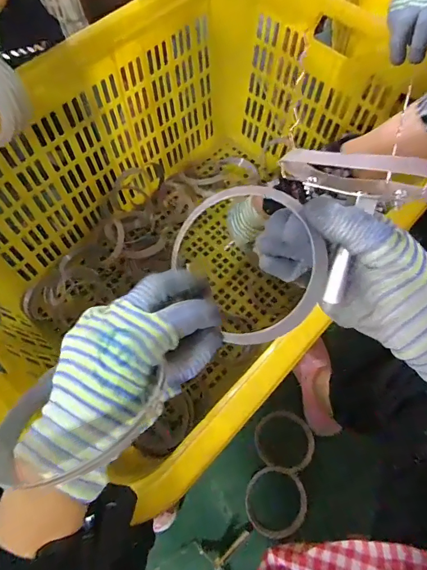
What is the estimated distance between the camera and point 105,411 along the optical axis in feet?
0.73

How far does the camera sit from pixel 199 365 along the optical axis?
0.26 metres

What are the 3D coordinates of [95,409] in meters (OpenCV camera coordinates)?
(-0.069, 0.073, 0.223)

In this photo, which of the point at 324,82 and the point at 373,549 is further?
the point at 324,82

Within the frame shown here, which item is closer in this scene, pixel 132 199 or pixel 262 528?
pixel 262 528

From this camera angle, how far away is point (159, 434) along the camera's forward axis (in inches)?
29.22

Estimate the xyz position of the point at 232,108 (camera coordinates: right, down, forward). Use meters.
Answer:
(0.050, -0.467, 1.009)

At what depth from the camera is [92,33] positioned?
62.1cm

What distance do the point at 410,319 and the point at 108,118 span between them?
70.0 cm

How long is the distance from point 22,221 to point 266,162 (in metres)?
0.64

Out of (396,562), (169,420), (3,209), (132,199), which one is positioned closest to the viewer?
(396,562)

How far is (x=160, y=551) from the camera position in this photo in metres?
0.67

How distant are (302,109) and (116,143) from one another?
427 millimetres

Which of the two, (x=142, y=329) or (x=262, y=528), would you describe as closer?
(x=142, y=329)

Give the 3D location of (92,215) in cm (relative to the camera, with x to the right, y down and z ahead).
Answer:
(-27.8, -16.1, 87.9)

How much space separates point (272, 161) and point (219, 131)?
0.547 ft

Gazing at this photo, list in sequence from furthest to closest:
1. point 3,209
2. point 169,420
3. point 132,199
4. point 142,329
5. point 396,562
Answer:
point 132,199, point 169,420, point 3,209, point 396,562, point 142,329

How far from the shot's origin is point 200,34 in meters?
0.80

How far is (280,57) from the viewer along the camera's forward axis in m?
0.81

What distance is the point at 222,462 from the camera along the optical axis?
2.484 feet

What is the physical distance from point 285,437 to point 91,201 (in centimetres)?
64.9

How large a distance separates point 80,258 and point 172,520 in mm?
566

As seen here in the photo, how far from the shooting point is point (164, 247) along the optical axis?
0.89 metres
